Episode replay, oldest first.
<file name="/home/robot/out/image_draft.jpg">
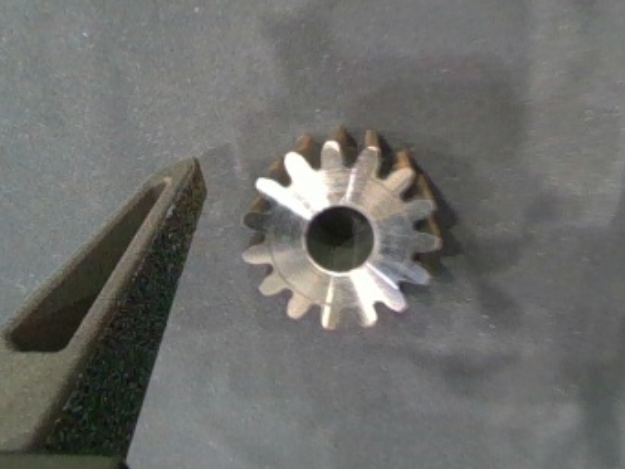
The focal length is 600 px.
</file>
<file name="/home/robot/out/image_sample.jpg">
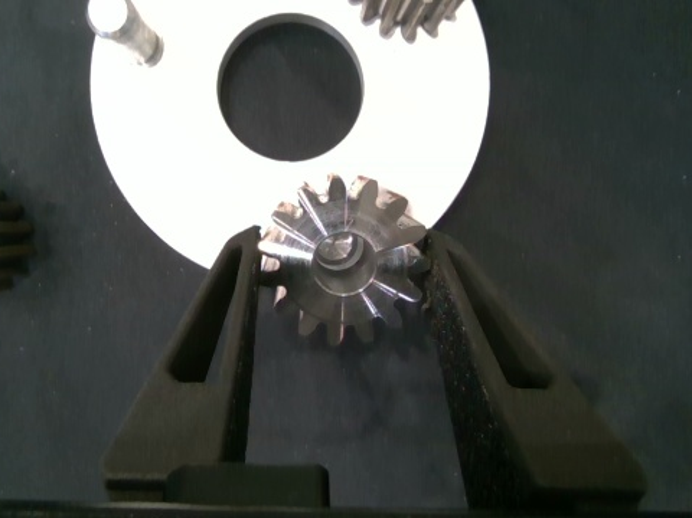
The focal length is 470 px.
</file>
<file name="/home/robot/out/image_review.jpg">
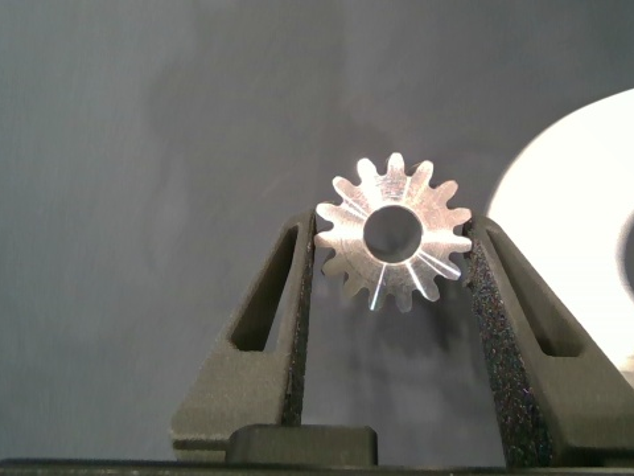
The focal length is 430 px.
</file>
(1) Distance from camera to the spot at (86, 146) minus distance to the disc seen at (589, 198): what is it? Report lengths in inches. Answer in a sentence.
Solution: Taking the disc seen at (589, 198) as the reference, the spot at (86, 146) is farther away by 1.2 inches.
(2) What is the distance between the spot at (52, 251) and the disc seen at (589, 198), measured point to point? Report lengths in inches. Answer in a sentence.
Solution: The disc seen at (589, 198) lies at a distance from the spot at (52, 251) of about 9.0 inches.
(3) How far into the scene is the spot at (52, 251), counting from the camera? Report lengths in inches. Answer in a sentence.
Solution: The spot at (52, 251) appears at a camera distance of 7.8 inches.
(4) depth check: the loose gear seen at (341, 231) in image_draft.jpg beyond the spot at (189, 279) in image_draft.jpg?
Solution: Nope
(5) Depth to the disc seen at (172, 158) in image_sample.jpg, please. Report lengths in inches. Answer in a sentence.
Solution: Seen from the camera, the disc seen at (172, 158) in image_sample.jpg lies at a depth of 6.2 inches.
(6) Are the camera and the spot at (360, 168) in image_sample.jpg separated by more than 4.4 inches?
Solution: Yep
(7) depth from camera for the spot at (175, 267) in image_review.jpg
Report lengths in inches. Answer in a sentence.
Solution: The camera is separated from the spot at (175, 267) in image_review.jpg by 7.5 inches.
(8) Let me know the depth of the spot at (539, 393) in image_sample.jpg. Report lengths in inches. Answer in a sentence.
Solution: The image puts the spot at (539, 393) in image_sample.jpg at a depth of 3.1 inches.
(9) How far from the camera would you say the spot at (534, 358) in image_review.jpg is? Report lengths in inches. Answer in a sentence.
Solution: The spot at (534, 358) in image_review.jpg has a depth from the camera of 2.9 inches.
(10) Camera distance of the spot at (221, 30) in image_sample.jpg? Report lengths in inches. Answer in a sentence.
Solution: Relative to the camera, the spot at (221, 30) in image_sample.jpg sits at a depth of 6.1 inches.
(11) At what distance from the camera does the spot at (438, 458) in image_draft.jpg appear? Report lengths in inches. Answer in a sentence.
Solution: Measured from the camera, the spot at (438, 458) in image_draft.jpg is 6.8 inches away.
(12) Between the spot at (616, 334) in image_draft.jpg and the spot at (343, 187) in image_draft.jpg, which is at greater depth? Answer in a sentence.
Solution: Of the spot at (616, 334) in image_draft.jpg and the spot at (343, 187) in image_draft.jpg, the more distant from the viewpoint is the spot at (616, 334) in image_draft.jpg.
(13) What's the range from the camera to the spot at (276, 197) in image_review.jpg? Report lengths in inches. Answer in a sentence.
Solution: Along the camera's viewing axis, the spot at (276, 197) in image_review.jpg is 7.3 inches out.
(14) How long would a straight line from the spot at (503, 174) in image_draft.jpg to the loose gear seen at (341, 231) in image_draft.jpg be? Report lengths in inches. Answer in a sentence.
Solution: The distance from the spot at (503, 174) in image_draft.jpg to the loose gear seen at (341, 231) in image_draft.jpg is 1.7 inches.
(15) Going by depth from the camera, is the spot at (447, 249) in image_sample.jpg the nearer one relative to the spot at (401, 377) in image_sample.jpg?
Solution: Yep
